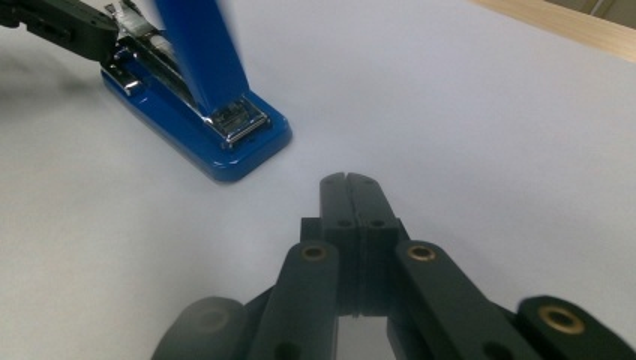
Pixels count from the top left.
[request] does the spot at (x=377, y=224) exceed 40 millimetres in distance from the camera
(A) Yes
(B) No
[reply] (A) Yes
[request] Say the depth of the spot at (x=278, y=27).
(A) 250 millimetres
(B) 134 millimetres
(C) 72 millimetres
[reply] (A) 250 millimetres
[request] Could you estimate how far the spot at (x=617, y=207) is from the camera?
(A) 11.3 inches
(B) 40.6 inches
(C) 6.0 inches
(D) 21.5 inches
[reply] (C) 6.0 inches
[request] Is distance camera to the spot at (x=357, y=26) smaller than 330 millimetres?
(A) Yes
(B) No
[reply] (A) Yes
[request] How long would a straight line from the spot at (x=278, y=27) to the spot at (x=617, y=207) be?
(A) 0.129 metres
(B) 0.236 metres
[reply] (B) 0.236 metres
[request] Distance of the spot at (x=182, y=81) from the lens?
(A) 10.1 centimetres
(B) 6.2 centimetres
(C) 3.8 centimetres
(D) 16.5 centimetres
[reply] (D) 16.5 centimetres
